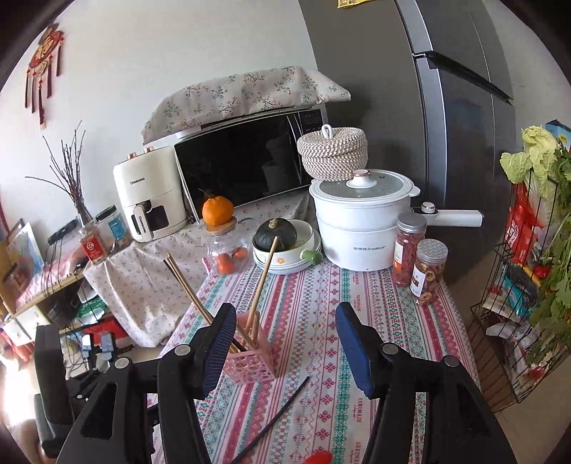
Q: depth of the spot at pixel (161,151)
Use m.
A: 0.564 m.
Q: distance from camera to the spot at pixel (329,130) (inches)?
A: 18.6 in.
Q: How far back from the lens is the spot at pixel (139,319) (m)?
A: 0.655 m.
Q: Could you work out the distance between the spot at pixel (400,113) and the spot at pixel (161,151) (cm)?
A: 73.3 cm.
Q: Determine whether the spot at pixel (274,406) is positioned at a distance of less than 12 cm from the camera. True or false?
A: False.
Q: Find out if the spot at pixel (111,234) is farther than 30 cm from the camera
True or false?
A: True.
